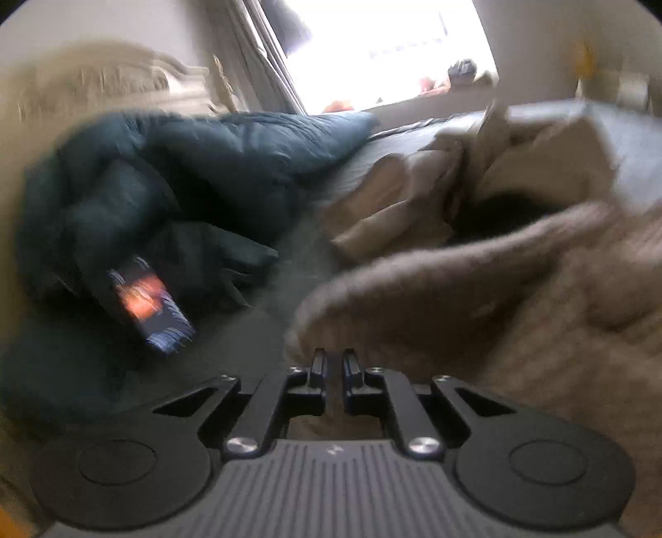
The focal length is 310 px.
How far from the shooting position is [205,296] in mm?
411

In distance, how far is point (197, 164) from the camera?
1.474ft

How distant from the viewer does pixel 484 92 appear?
1728 mm

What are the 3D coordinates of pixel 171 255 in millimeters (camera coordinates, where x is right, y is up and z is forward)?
(-239, 38, 413)

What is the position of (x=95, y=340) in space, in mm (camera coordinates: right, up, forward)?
(-336, -84, 334)

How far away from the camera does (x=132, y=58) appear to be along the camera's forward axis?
65.9cm

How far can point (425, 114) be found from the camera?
1896 mm

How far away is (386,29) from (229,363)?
2606 mm

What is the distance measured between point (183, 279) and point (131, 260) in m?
0.088

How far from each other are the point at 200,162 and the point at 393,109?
6.202 feet

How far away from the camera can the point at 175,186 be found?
1.462ft

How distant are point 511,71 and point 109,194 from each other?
2482 mm

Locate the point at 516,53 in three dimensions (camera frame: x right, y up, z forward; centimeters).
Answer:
(135.1, 167.0, 147.7)

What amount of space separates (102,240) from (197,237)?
0.491ft

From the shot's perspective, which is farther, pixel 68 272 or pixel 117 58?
pixel 117 58

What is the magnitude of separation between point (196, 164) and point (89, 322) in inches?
11.93

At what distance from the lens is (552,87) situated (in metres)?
1.513

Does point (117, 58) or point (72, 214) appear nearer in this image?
point (72, 214)

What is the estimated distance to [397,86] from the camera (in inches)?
80.85

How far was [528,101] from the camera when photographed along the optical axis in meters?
1.654
